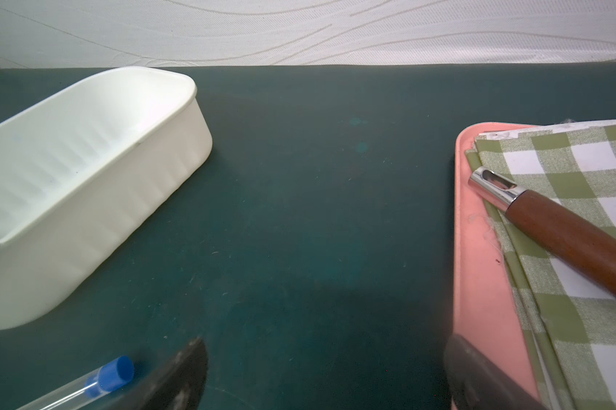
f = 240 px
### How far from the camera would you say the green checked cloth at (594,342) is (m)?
0.132 meters

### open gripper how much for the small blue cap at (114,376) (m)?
0.015 meters

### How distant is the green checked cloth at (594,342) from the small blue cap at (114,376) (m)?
0.272 meters

